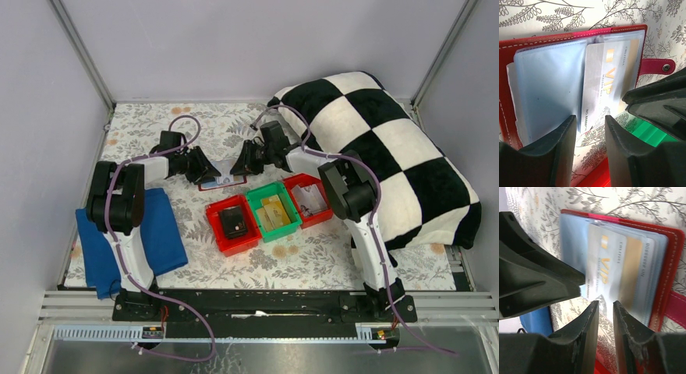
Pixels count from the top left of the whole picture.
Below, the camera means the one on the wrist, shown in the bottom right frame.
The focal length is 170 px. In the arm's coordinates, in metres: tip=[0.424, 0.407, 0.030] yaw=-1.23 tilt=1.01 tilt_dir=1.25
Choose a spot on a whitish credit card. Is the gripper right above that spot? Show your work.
Whitish credit card: at (611, 269)
Spot straight below the gripper: (623, 296)
Gap right in the image: about -0.007 m
Gap up in the image: about 0.027 m
Image right, in the arm's axes = (cos(yaw), sin(yaw)) = (cos(-1.23), sin(-1.23)) = (0.334, -0.942)
Image up, in the arm's axes = (-sin(yaw), cos(yaw)) = (0.942, 0.334)
Move = gap right * image right + gap up * image up = -0.007 * (0.334, -0.942) + 0.027 * (0.942, 0.334) = (0.023, 0.016) m
Target = tip + move = (0.424, 0.407) + (0.023, 0.016) = (0.447, 0.423) m
Length of the move = sqrt(0.023^2 + 0.016^2) = 0.028 m
Lined up (within 0.02 m)? 0.028 >= 0.02, so no
